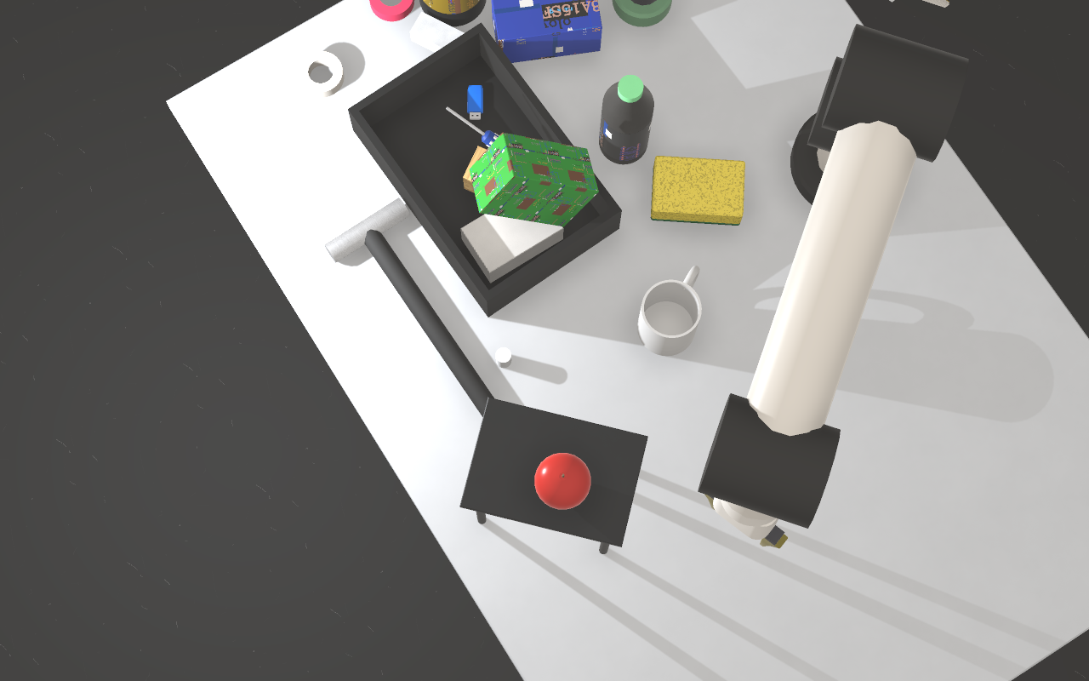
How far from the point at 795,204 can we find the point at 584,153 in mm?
288

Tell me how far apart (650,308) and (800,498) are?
520 millimetres

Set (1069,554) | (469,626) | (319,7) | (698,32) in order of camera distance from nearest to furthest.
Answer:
(1069,554)
(698,32)
(469,626)
(319,7)

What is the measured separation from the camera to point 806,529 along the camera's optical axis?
7.577 feet

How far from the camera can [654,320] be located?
236.8cm

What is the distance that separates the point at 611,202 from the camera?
7.646ft

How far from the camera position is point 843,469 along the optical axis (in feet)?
7.637

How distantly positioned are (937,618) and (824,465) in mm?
475

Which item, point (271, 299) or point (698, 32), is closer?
point (698, 32)

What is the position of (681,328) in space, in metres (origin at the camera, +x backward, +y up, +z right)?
(-2.366, 0.015, 0.170)

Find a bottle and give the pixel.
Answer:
[625,120]

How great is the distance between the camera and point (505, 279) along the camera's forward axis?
230.6cm

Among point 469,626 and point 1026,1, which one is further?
point 1026,1

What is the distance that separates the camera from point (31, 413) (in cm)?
314.2

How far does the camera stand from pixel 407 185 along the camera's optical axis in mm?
2334

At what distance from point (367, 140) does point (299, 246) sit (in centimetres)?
15.8

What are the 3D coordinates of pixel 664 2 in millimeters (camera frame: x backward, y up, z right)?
(-2438, 429, 152)

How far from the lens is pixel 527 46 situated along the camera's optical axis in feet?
7.902
